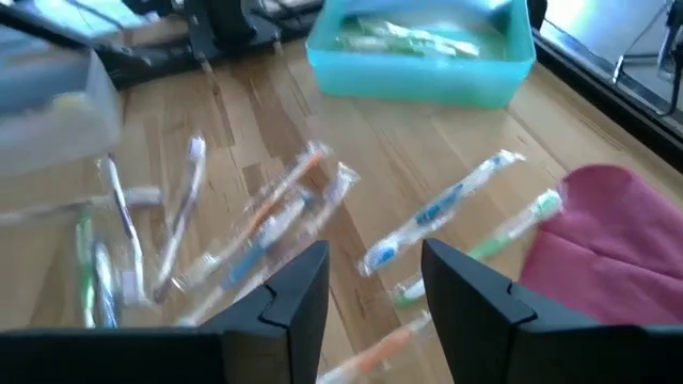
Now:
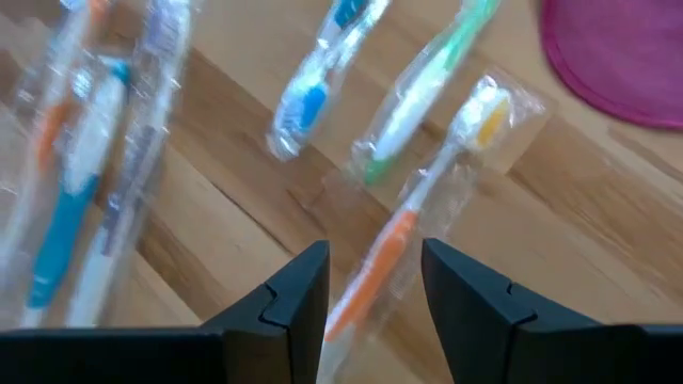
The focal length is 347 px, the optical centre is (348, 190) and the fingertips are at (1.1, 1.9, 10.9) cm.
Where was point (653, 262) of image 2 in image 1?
out of view
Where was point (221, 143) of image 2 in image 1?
[336, 253]
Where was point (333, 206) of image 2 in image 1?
[374, 309]
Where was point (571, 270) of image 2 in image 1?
out of view
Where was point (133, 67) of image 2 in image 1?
[313, 200]
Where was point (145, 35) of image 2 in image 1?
[326, 190]
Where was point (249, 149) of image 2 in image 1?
[347, 262]
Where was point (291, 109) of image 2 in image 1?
[375, 253]
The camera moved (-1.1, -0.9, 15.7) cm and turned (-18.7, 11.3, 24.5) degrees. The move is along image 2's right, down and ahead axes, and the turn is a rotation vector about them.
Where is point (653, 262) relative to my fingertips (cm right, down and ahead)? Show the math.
Same point in image 1: out of view, so can't triangulate
Depth by eye ≈ 13.7 cm
Right of the camera ≈ 12.2 cm
Down from the camera ≈ 2.9 cm
Offset = (right, down, depth) − fingertips = (12.2, 2.9, 13.7) − (1.1, 1.9, 10.9) = (11.1, 1.0, 2.8) cm
Between the fingers? no
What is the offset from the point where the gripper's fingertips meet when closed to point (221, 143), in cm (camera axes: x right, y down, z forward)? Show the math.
Same point in image 1: (336, 253)
Lens distortion: small
With the camera's turn undone = (336, 253) rotated by (18.7, -11.3, -24.5) degrees = (272, 156)
Disparity in x = 272 − 221 = 51 px
Pixels from centre = 272 − 348 = -76 px
Depth = (focal length × move right − pixels from centre × move ahead) ÷ disparity = (347 × (-1.1) − (-76) × 15.7) ÷ 51 = (-381.7 − (-1193.2)) ÷ 51 = 811.5 ÷ 51 = 15.9 cm
Right of the camera = (x − centre x) × depth ÷ focal length = (221 − 348) × 15.9 ÷ 347 = -5.8 cm
Down from the camera = (y − centre y) × depth ÷ focal length = (143 − 190) × 15.9 ÷ 347 = -2.2 cm
Offset = (right, down, depth) − fingertips = (-5.8, -2.2, 15.9) − (1.1, 1.9, 10.9) = (-6.9, -4.1, 5.0) cm
Between the fingers? no
